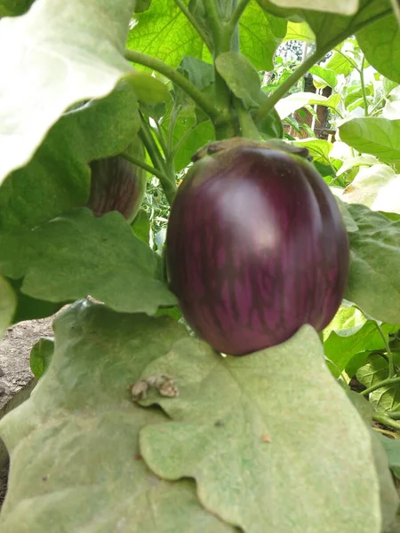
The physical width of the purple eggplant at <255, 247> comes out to 10.6 cm.
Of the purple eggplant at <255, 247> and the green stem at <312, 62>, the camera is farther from the green stem.
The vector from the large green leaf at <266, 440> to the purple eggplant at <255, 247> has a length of 10.8 cm.
